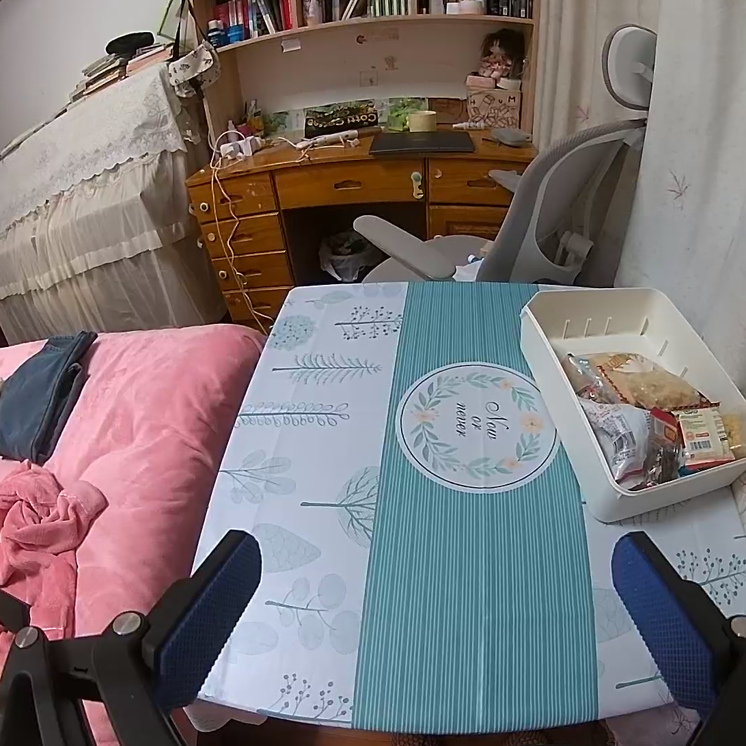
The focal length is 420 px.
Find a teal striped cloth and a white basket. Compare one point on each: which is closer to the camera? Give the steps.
Teal striped cloth: pixel (477, 611), depth ≈ 38.4 cm
White basket: pixel (561, 321), depth ≈ 60.3 cm
Compare the depths: 38.4 < 60.3
Closer to the camera: teal striped cloth
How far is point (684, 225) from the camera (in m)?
0.532
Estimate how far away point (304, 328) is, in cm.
65.4
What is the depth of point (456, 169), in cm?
112.2
